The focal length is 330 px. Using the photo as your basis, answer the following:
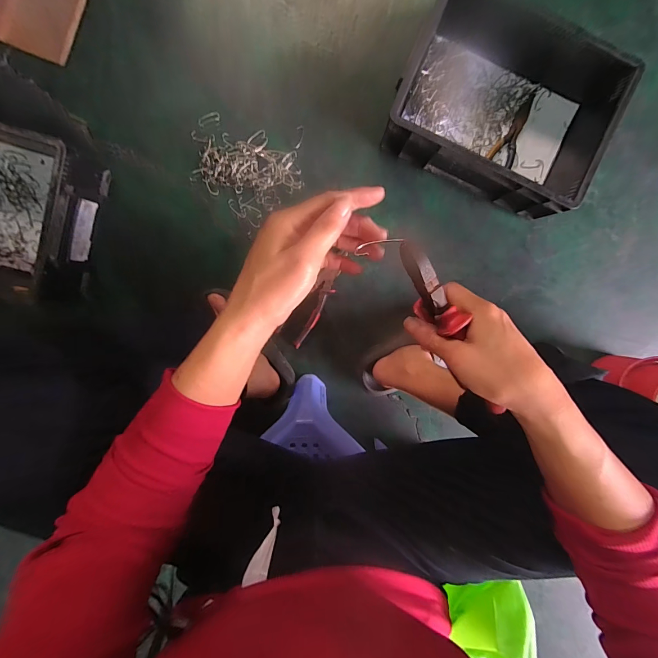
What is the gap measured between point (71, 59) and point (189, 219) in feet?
1.105

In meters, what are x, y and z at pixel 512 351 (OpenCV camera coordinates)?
(0.131, 0.015, 0.231)

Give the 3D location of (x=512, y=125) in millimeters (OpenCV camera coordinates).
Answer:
(344, -382, 587)

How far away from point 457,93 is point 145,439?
2.360 ft

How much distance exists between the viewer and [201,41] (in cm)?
57.9

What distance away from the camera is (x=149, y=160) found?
1.952ft

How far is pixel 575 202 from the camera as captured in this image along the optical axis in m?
0.506

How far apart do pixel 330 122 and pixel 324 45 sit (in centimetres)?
13.5

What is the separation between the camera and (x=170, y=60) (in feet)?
1.924

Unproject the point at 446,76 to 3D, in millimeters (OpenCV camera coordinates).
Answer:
(213, -458, 567)

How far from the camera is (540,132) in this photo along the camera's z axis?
0.591 metres

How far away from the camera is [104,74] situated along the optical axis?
57.9 cm

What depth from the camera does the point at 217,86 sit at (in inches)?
23.15

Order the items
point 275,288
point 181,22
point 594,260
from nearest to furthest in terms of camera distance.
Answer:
point 275,288 → point 181,22 → point 594,260

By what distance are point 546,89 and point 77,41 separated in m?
0.849

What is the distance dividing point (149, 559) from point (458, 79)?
31.34 inches

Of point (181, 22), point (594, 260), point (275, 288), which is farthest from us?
point (594, 260)

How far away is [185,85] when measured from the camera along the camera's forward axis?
590mm

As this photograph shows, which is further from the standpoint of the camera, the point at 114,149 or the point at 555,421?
the point at 114,149

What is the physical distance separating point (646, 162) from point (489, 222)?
1.078 ft

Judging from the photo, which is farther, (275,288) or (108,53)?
(108,53)

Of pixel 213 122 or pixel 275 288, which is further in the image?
pixel 213 122

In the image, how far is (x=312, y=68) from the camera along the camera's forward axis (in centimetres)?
57.7
